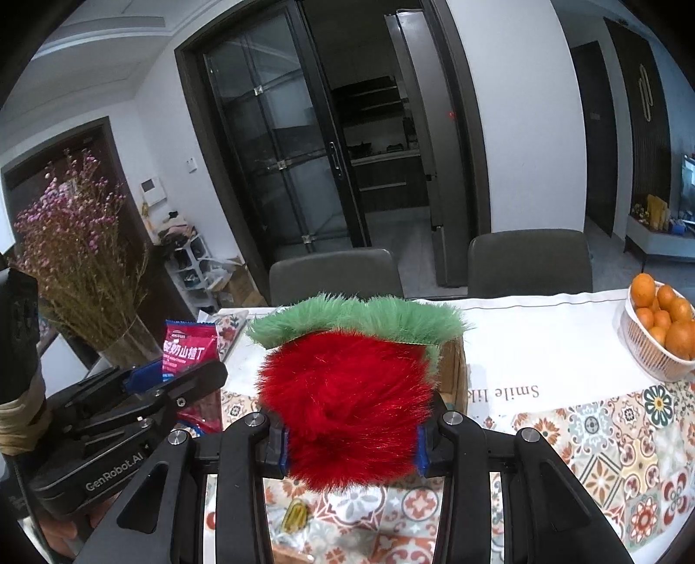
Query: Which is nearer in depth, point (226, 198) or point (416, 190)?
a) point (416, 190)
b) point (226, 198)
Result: b) point (226, 198)
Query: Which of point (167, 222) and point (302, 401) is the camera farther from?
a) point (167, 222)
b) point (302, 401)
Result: a) point (167, 222)
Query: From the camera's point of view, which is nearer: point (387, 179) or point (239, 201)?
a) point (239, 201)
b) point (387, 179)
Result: a) point (239, 201)
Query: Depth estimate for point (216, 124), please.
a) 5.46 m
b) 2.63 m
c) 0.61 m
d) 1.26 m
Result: d) 1.26 m
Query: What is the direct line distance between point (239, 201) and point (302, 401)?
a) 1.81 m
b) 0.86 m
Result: a) 1.81 m
